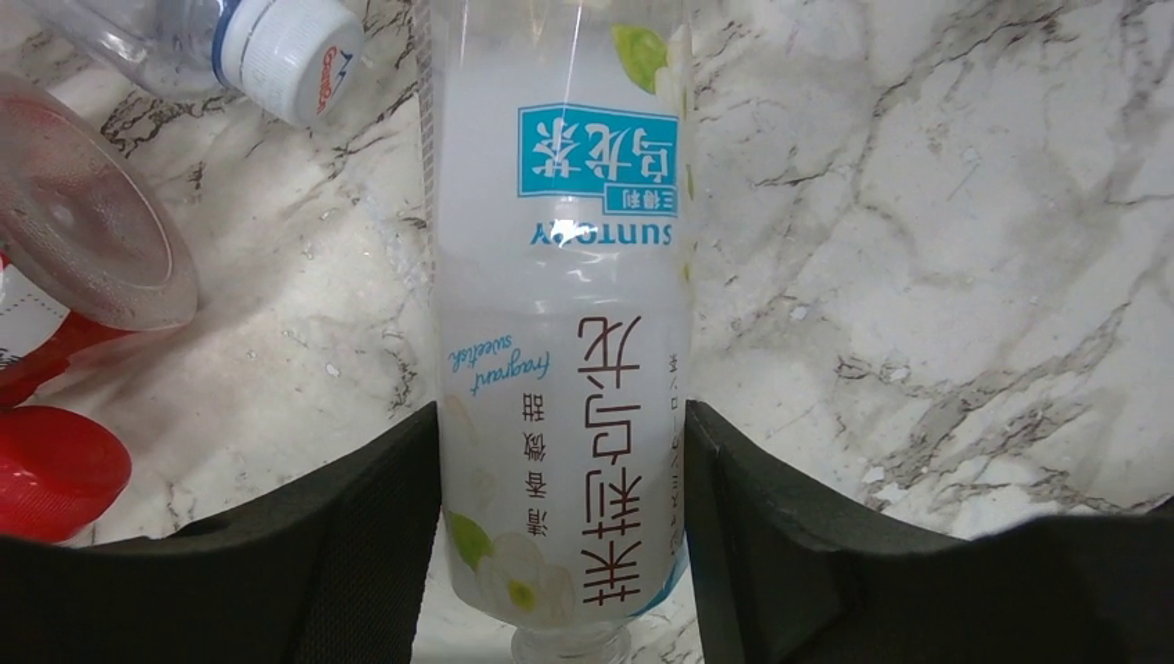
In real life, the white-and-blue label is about 3.1 cm long.
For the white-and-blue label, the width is 1.6 cm.
